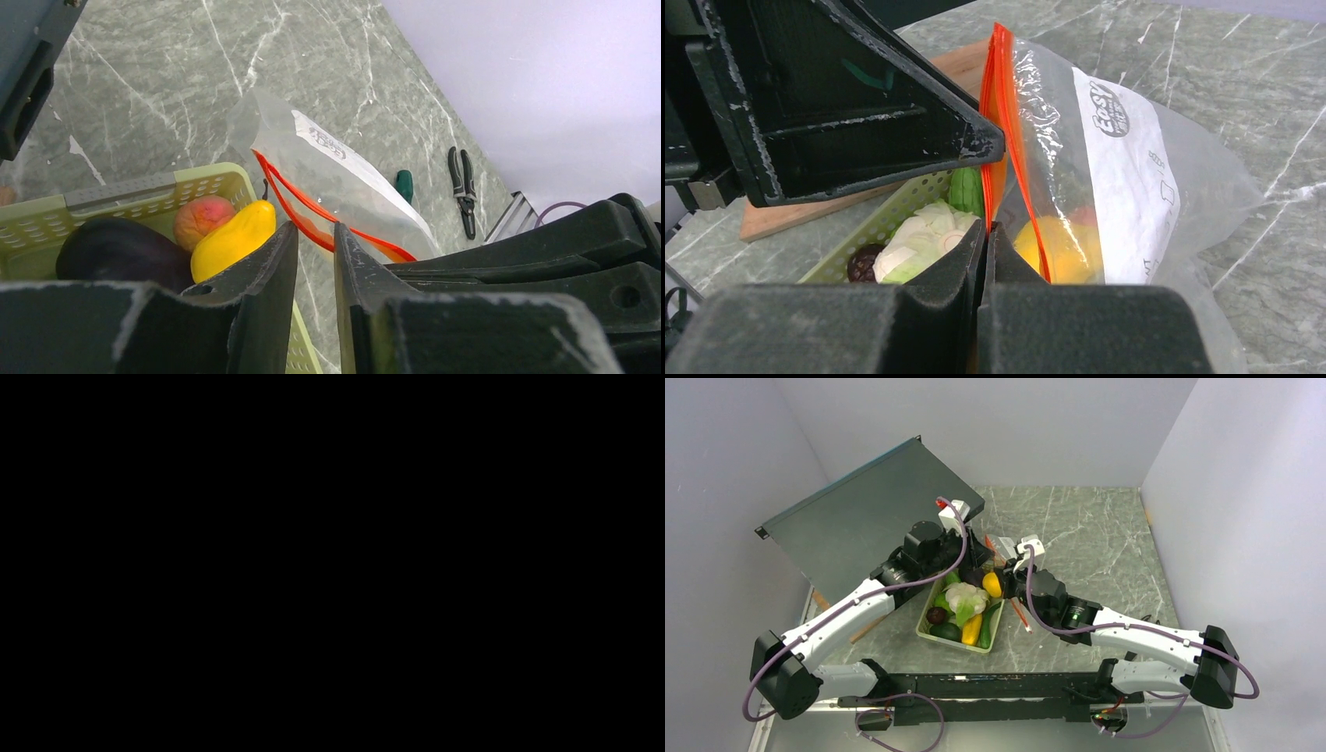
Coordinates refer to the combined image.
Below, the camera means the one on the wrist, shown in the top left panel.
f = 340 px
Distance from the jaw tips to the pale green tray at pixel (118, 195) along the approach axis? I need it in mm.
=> 82 mm.
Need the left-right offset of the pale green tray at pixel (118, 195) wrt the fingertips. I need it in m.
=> Left 0.16 m.
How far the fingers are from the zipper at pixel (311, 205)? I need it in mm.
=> 14 mm.
